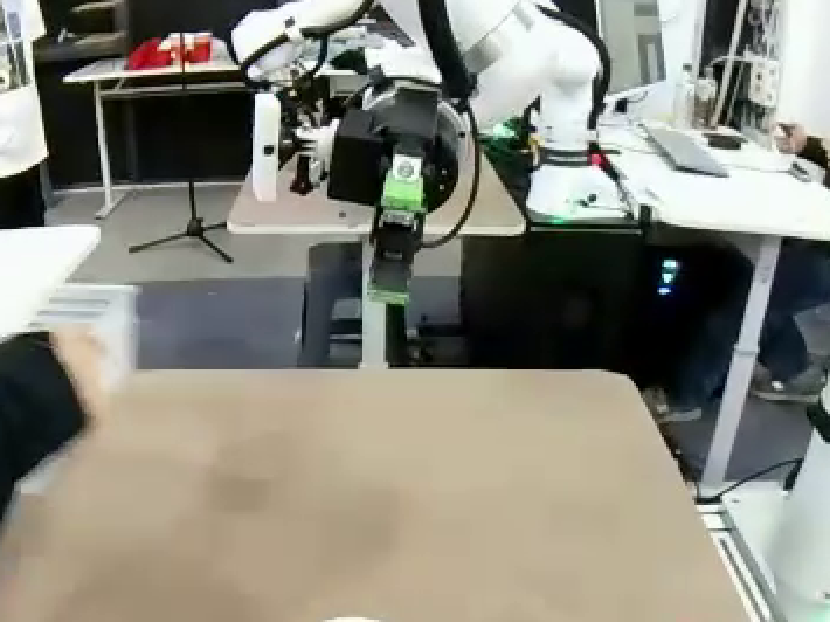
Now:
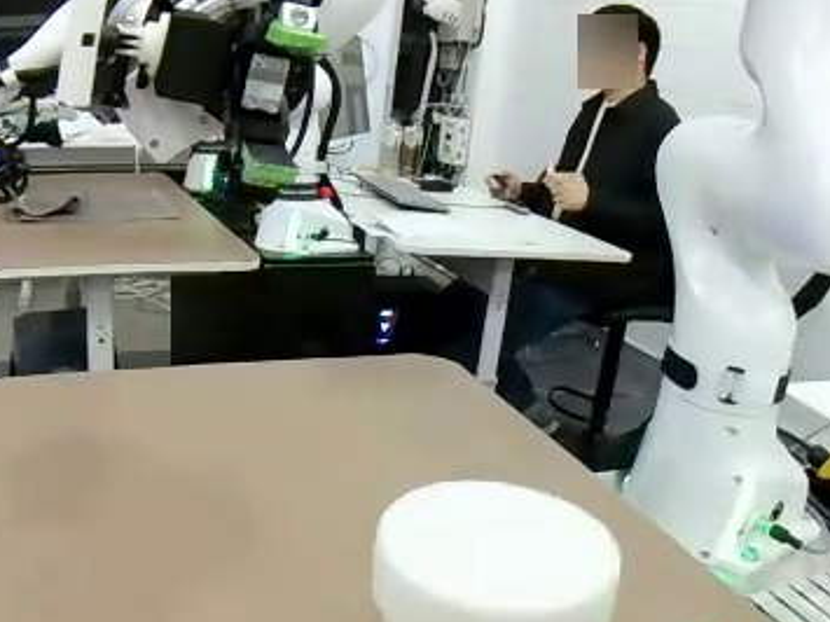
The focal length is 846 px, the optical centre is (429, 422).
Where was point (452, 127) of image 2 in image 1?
[763, 68]
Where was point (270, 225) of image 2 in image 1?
[540, 188]
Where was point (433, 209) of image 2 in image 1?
[711, 172]
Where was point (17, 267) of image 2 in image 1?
[298, 224]
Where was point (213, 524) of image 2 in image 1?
[364, 530]
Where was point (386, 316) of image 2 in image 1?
[670, 267]
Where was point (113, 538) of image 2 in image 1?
[285, 533]
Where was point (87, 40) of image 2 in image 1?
[270, 149]
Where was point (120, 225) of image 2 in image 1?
hidden
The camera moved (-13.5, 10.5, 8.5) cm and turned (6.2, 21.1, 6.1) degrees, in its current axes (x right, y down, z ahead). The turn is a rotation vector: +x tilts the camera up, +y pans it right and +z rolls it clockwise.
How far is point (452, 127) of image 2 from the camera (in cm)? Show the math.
Same point in image 1: (763, 68)
Lens distortion: too large to triangulate
Depth by eye ≈ 473.8 cm
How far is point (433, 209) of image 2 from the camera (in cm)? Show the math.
Same point in image 1: (711, 172)
Lens distortion: too large to triangulate
Depth by eye ≈ 213.1 cm
